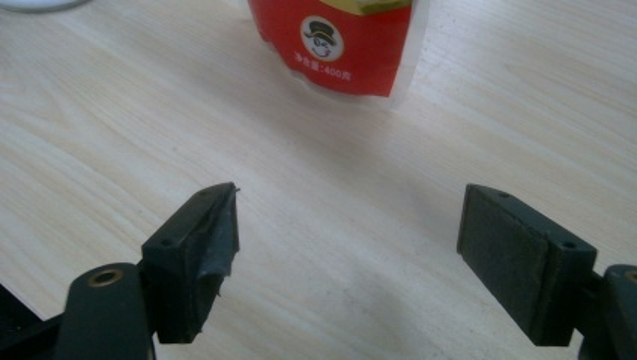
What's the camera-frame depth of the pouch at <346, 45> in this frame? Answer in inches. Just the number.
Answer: 5.7
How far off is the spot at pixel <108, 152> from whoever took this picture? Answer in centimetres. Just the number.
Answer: 15.8
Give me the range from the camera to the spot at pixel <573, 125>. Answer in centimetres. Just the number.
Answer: 19.0
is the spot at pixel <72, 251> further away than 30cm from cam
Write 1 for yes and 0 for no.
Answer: 0
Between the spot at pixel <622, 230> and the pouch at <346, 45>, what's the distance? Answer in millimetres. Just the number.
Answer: 157
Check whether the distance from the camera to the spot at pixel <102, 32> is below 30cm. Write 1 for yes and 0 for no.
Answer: 1
